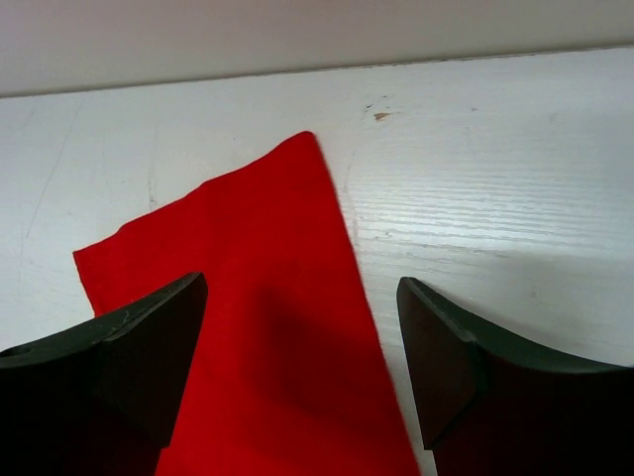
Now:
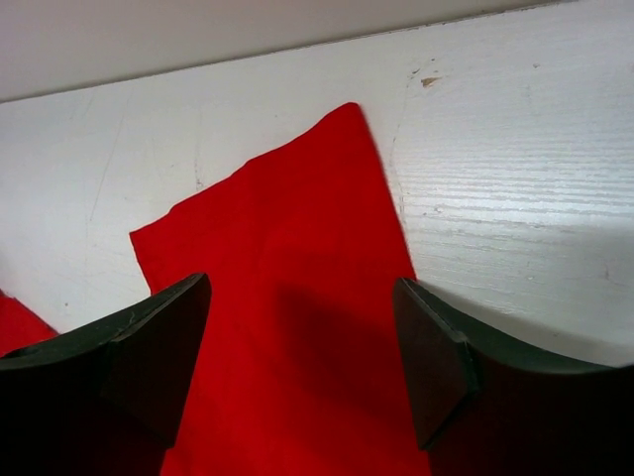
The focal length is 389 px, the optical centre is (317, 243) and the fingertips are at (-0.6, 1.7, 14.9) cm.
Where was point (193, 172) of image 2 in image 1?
[147, 189]
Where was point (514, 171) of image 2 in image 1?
[456, 200]
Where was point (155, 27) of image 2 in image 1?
[112, 44]
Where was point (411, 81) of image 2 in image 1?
[365, 115]
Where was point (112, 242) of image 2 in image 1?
[52, 260]
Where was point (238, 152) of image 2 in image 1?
[195, 172]
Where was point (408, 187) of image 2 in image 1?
[361, 212]
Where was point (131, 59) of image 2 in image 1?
[82, 72]
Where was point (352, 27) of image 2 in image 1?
[310, 61]
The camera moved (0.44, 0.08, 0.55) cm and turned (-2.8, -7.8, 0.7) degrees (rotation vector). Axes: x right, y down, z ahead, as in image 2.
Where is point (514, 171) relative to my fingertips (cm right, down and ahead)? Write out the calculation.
In image 1: (456, 200)
Lens distortion: small
With the camera's turn undone = (456, 200) rotated by (2.8, 7.8, -0.7) degrees = (520, 175)
Disparity in x = 520 - 514 = 6 px, too small to triangulate
Estimated depth ≈ 13.1 cm
Right of the camera = (x - centre x) * depth / focal length = (514 - 317) * 13.1 / 389 = 6.6 cm
Down from the camera = (y - centre y) * depth / focal length = (171 - 243) * 13.1 / 389 = -2.4 cm
From the fingertips = (right, down, depth) - fingertips = (6.6, -2.4, 13.1) - (-0.6, 1.7, 14.9) = (7.2, -4.1, -1.8) cm
Is that point where the fingertips would close? no
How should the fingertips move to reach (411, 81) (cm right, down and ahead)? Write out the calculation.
In image 1: (365, 115)
Lens distortion: small
With the camera's turn undone = (365, 115) rotated by (2.8, 7.8, -0.7) degrees = (420, 89)
Disparity in x = 420 - 411 = 9 px, too small to triangulate
Estimated depth ≈ 15.2 cm
Right of the camera = (x - centre x) * depth / focal length = (411 - 317) * 15.2 / 389 = 3.7 cm
Down from the camera = (y - centre y) * depth / focal length = (81 - 243) * 15.2 / 389 = -6.3 cm
From the fingertips = (right, down, depth) - fingertips = (3.7, -6.3, 15.2) - (-0.6, 1.7, 14.9) = (4.3, -8.0, 0.3) cm
Is that point where the fingertips would close? no
